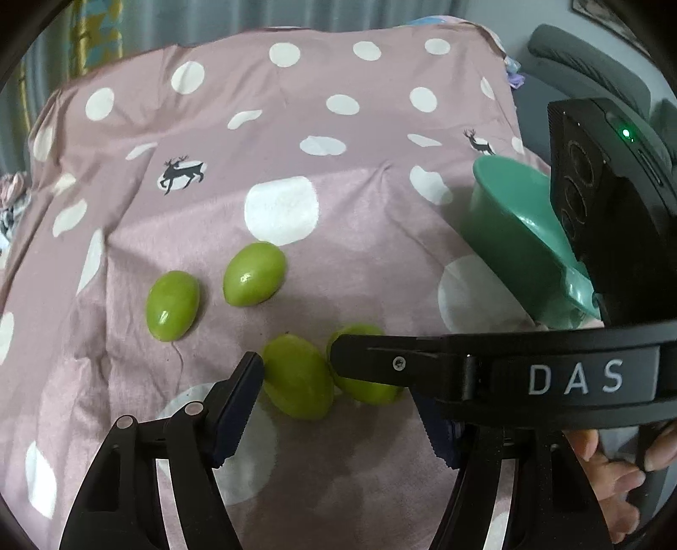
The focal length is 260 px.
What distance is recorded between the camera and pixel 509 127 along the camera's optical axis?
1.566 feet

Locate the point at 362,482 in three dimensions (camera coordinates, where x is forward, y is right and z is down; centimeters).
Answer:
(10.7, 1.4, 10.1)

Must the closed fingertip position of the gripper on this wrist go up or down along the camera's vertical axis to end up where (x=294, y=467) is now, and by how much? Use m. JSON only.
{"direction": "down", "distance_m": 0.058}

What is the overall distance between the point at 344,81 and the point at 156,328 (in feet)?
1.849

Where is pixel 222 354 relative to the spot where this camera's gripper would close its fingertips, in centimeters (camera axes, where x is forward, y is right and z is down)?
(1.6, -7.0, 0.6)

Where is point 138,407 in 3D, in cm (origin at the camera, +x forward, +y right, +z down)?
(10.8, -11.5, 7.0)

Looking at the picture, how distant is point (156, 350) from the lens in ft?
0.449

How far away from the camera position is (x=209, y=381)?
5.28 inches

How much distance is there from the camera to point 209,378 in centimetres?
13.6

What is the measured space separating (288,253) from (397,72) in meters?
0.552

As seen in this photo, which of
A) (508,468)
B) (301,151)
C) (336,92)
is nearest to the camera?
(508,468)

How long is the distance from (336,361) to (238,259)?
0.305 ft

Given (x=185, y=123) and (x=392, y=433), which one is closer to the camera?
(x=392, y=433)

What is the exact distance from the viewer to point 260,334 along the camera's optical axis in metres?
0.158

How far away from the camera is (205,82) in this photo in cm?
32.8

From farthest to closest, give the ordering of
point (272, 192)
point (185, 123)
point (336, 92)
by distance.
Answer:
point (336, 92) → point (185, 123) → point (272, 192)

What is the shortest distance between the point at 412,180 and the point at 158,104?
466 mm

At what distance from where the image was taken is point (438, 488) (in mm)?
100

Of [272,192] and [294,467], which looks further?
[272,192]

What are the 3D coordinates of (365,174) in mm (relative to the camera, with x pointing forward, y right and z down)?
(237, 28, -111)

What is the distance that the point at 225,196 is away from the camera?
0.197 meters

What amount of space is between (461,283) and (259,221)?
0.167 meters

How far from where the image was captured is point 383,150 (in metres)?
0.346

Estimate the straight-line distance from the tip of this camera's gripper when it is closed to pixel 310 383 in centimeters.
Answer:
2.3

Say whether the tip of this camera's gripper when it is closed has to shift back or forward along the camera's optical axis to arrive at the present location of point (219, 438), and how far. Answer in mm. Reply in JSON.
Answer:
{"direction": "back", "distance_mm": 70}

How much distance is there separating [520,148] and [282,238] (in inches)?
27.17

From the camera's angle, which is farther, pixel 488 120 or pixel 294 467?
pixel 488 120
